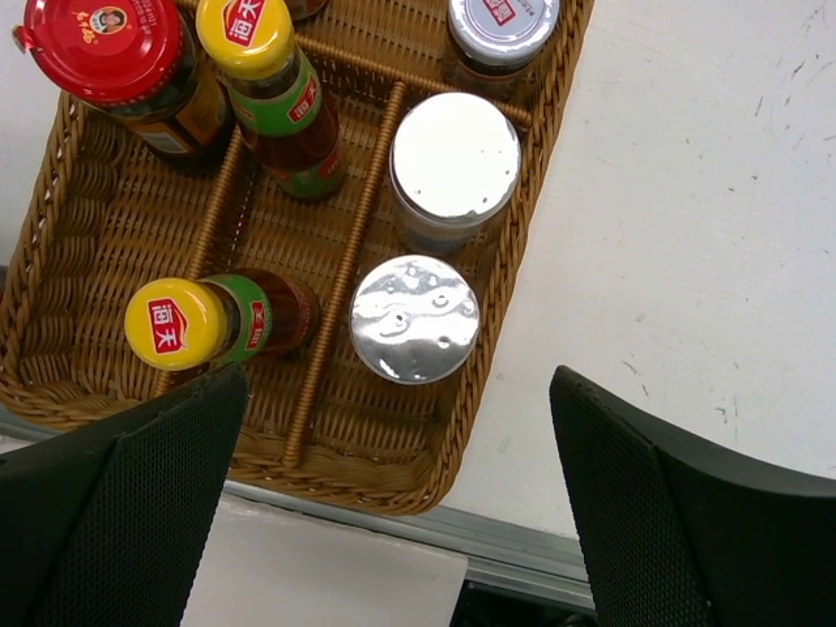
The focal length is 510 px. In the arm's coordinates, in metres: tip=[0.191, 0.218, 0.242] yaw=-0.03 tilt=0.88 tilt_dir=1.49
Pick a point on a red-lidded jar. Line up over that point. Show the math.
Red-lidded jar: at (102, 46)
Spot straight below the gripper: (394, 357)
Error right in the image ~ -0.131 m
Error up in the image ~ 0.137 m
Image right, in the arm's axes = (cos(yaw), sin(yaw)) = (cos(-0.03), sin(-0.03)) = (1.000, -0.030)
Image up, in the arm's axes = (-sin(yaw), cos(yaw)) = (0.030, 1.000)
Move = error right * image right + error up * image up = -0.131 * (1.000, -0.030) + 0.137 * (0.030, 1.000) = (-0.127, 0.141) m
New position = tip + move = (0.191, 0.218) + (-0.127, 0.141) = (0.064, 0.359) m
Length of the move = sqrt((-0.127)**2 + 0.141**2) = 0.190 m
Lined up already (within 0.02 m)? 0.190 >= 0.02, so no
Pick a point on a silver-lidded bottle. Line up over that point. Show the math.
Silver-lidded bottle: at (414, 319)
Spot straight below the gripper: (394, 357)
Error right in the image ~ 0.008 m
Error up in the image ~ 0.017 m
Image right, in the arm's axes = (cos(yaw), sin(yaw)) = (cos(-0.03), sin(-0.03)) = (1.000, -0.030)
Image up, in the arm's axes = (-sin(yaw), cos(yaw)) = (0.030, 1.000)
Move = error right * image right + error up * image up = 0.008 * (1.000, -0.030) + 0.017 * (0.030, 1.000) = (0.009, 0.017) m
New position = tip + move = (0.191, 0.218) + (0.009, 0.017) = (0.200, 0.235) m
Length of the move = sqrt(0.009**2 + 0.017**2) = 0.019 m
Lined up already (within 0.02 m)? 0.019 < 0.02, so yes
